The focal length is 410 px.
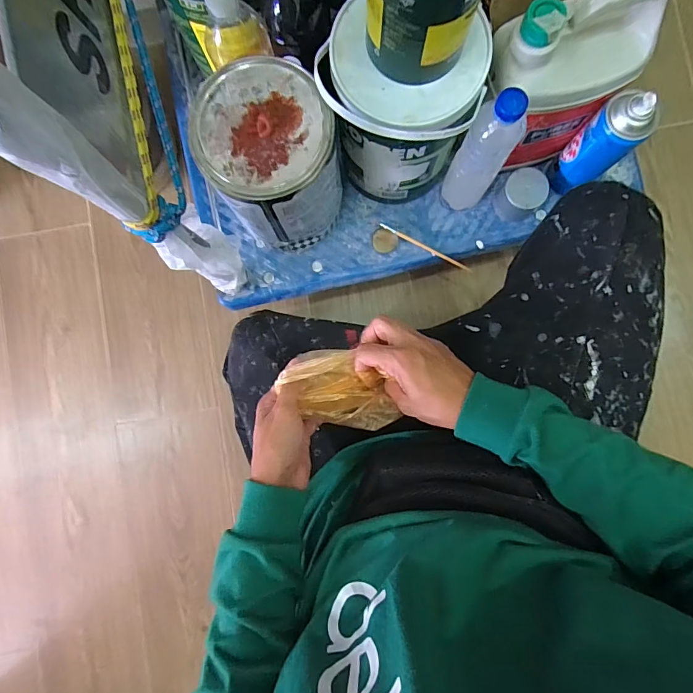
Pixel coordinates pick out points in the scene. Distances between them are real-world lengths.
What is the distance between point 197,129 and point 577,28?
0.411 m

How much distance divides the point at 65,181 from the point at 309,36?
0.360m

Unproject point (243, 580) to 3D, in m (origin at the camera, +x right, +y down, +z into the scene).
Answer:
(-0.088, 0.200, 0.351)

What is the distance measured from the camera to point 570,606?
28.1 cm

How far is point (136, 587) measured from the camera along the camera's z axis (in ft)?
2.492

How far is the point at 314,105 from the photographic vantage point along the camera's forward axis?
44.7cm

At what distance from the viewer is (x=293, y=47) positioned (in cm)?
49.1

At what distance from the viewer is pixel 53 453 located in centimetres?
77.7

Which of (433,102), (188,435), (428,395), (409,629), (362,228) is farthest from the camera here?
(188,435)

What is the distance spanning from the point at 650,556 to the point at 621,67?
50.4cm

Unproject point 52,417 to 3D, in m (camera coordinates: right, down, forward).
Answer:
(-0.561, 0.135, 0.786)

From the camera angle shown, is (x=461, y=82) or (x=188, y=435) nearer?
(x=461, y=82)

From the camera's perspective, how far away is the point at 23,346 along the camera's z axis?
0.809 meters

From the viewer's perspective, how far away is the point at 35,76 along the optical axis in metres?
0.255

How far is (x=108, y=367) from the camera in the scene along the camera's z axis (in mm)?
790

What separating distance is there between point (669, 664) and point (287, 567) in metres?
0.271

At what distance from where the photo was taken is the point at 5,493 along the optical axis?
2.554ft

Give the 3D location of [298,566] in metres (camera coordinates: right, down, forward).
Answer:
(-0.044, 0.201, 0.376)

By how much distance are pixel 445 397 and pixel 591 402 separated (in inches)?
6.17

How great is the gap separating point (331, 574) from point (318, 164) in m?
0.416

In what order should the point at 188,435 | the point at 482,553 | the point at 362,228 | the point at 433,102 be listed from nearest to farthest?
the point at 482,553, the point at 433,102, the point at 362,228, the point at 188,435

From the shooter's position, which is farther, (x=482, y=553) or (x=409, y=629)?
(x=482, y=553)

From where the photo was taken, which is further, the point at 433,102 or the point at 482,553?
the point at 433,102
